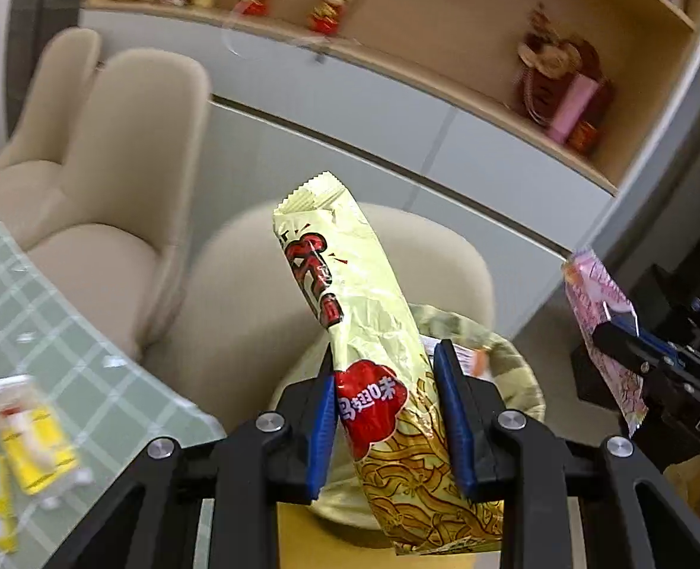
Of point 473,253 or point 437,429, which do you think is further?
point 473,253

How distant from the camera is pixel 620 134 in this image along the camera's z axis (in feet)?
2.133

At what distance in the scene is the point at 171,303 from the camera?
2.360ft

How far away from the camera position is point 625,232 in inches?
76.13

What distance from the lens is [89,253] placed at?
740mm

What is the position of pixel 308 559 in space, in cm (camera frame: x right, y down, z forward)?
(-6.3, 35.5, 37.0)

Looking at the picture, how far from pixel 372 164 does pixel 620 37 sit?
31.48 inches

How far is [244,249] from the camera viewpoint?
319mm

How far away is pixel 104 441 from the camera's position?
0.742ft

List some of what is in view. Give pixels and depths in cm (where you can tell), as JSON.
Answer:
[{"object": "green checked table", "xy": [53, 326]}, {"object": "gold noodle snack wrapper", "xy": [358, 314], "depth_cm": 10.4}, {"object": "bag-lined bin", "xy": [515, 369], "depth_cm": 36.3}]

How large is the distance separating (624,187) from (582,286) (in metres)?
0.695

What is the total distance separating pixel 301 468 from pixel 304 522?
1.429 feet

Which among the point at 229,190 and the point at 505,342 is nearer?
the point at 505,342

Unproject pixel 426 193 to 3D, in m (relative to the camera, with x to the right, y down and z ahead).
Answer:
(0.169, -0.204, 0.784)

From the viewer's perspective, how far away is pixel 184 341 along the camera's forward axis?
1.047 feet

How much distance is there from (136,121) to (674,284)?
2084mm

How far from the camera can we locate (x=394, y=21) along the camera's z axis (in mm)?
800

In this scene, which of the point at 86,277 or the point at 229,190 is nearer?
the point at 86,277
